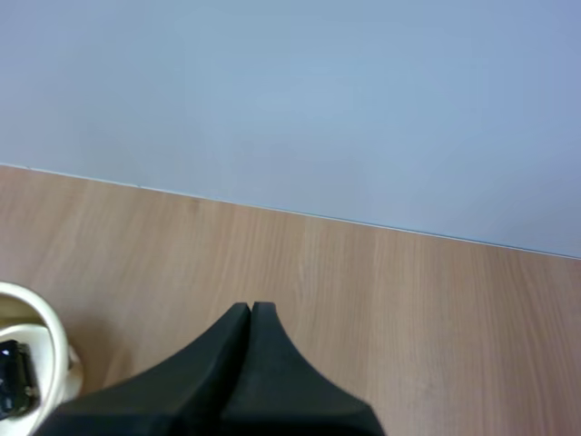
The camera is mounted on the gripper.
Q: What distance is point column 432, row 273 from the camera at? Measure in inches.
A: Roughly 15.1 inches.
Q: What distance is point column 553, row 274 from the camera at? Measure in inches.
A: Roughly 15.3 inches.
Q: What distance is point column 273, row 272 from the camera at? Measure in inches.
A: Roughly 14.9 inches.
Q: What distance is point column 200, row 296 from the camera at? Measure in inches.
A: Roughly 14.3 inches.
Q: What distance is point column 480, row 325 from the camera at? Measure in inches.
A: Roughly 14.2 inches.
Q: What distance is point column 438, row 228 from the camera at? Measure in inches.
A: Roughly 15.4 inches.
